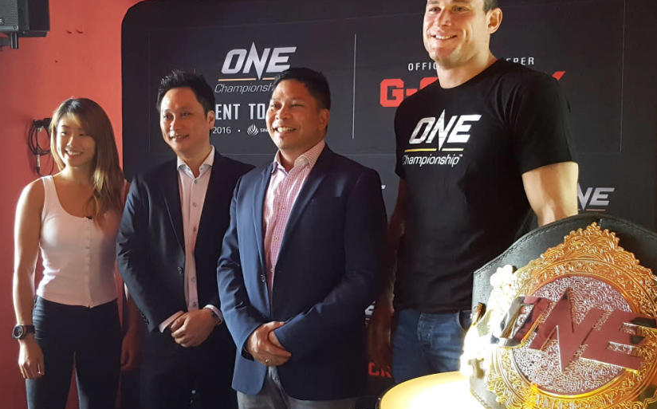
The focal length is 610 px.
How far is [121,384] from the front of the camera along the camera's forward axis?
10.2 ft

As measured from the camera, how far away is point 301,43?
2.91 meters

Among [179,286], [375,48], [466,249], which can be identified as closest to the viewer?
[466,249]

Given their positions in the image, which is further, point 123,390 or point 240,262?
point 123,390

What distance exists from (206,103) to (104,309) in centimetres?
83

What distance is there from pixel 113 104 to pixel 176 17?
710mm

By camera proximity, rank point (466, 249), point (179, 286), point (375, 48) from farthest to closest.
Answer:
point (375, 48), point (179, 286), point (466, 249)

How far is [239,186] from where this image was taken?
1904mm

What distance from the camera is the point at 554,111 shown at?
5.02ft

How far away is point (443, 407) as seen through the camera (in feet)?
2.85

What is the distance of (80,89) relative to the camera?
3223 mm

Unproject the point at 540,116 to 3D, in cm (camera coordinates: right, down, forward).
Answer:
(53, -22, 153)

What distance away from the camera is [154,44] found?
309 centimetres

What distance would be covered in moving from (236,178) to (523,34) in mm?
1424

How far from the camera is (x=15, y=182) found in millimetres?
2915

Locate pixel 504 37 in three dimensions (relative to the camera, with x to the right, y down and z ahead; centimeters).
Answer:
(77, -73, 265)

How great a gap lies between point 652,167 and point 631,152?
0.10 m

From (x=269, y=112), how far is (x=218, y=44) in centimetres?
139

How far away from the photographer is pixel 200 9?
3.04 m

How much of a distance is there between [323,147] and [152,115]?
1.59 metres

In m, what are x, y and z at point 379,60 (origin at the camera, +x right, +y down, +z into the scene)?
(0.24, -0.67, 2.82)

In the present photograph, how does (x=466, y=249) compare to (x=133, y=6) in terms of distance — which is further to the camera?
(x=133, y=6)
